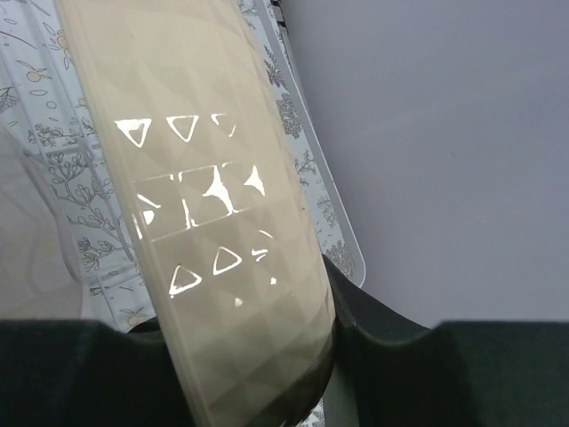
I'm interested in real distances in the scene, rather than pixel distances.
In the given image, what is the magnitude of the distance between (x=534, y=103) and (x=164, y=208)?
15.43 inches

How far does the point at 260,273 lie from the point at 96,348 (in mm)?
41

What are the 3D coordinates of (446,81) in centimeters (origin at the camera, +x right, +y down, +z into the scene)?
(17.9, -15.0, 38.3)

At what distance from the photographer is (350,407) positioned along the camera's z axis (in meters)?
0.079

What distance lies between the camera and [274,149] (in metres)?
0.086

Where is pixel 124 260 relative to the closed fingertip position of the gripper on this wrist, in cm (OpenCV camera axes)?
(-13.0, 1.6, 13.5)

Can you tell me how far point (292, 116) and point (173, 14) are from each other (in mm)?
388

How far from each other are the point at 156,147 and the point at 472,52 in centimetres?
39.9

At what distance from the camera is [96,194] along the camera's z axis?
278mm

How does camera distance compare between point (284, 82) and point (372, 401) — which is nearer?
point (372, 401)

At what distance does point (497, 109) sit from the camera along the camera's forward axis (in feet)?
1.169

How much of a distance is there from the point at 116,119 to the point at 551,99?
396 mm

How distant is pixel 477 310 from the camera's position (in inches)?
16.60

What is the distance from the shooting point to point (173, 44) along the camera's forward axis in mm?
72

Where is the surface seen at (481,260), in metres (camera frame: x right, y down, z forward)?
(0.229, 0.050, 0.403)

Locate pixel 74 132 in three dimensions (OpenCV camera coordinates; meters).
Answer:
(-0.167, -0.068, 0.274)

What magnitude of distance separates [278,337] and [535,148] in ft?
1.233

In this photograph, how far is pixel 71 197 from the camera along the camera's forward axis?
265mm

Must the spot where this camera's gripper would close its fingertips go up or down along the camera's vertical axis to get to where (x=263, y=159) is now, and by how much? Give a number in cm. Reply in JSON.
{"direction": "up", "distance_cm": 3.3}

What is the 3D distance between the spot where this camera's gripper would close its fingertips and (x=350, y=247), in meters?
0.357

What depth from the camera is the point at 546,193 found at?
0.345 meters

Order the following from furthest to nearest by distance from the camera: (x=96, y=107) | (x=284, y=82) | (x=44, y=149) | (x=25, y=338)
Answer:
(x=284, y=82)
(x=44, y=149)
(x=96, y=107)
(x=25, y=338)

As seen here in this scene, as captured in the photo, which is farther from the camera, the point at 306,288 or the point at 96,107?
the point at 306,288

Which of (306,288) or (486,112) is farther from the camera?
(486,112)

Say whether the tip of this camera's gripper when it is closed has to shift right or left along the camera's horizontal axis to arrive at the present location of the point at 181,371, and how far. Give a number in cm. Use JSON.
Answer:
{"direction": "left", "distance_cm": 1.7}

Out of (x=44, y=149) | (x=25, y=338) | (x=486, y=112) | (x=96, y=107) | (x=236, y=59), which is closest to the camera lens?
(x=25, y=338)

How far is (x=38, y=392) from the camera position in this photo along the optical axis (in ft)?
0.102
